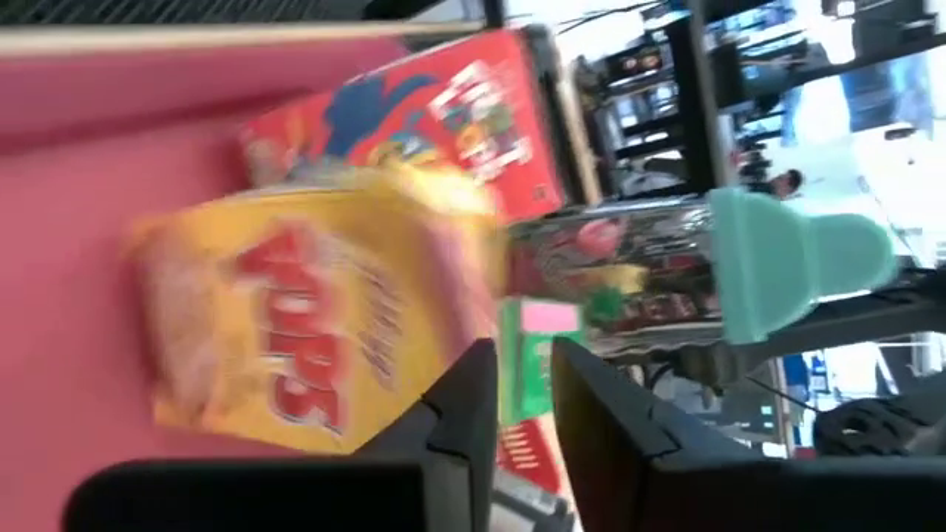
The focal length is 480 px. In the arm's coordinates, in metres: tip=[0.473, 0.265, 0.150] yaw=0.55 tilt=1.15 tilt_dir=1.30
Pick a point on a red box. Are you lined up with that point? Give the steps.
Red box: at (416, 124)
Where the gripper would land, going straight down: (376, 368)
Gap right in the picture ≈ 0.028 m
Gap up in the picture ≈ 0.101 m
Picture right, in the arm's axes = (cos(yaw), sin(yaw)) = (cos(0.55), sin(0.55)) = (0.853, 0.523)
Picture up, in the arm's axes = (-sin(yaw), cos(yaw)) = (-0.523, 0.853)
Move = gap right × picture right + gap up × picture up = 0.028 × (0.853, 0.523) + 0.101 × (-0.523, 0.853) = (-0.029, 0.101) m
Target = tip + move = (0.473, 0.265) + (-0.029, 0.101) = (0.444, 0.366) m
Length of the move = √((-0.029)² + 0.101²) = 0.105 m
Lined up (within 0.02 m)? 0.105 ≥ 0.02, so no
